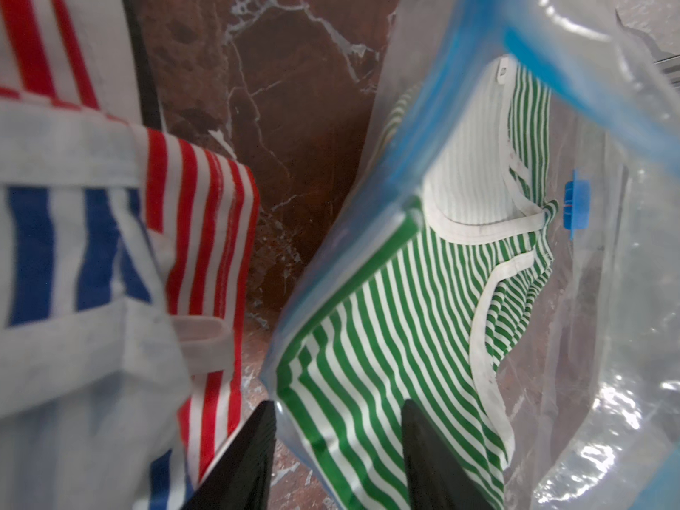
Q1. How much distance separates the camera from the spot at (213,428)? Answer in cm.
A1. About 10.5 cm.

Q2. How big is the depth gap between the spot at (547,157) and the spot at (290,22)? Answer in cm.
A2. About 13.8 cm.

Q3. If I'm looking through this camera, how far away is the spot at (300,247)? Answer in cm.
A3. About 14.1 cm.

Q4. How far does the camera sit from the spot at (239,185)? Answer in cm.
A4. About 10.4 cm.

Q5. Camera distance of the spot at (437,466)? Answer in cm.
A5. About 6.7 cm.

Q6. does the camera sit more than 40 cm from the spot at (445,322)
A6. Nope.

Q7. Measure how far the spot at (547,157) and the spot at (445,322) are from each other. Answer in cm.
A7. About 19.1 cm.

